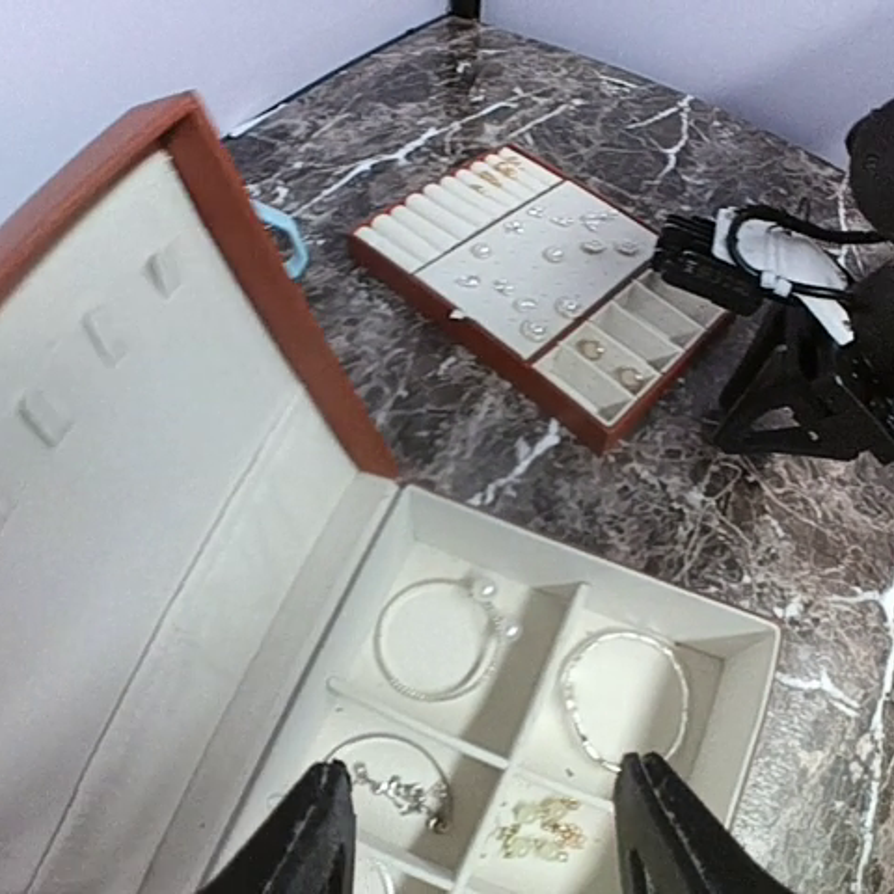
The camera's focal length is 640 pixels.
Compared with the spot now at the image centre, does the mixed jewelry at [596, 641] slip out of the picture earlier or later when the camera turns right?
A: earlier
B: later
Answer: B: later
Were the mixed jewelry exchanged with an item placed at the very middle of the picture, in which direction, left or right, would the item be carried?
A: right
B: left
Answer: A: right
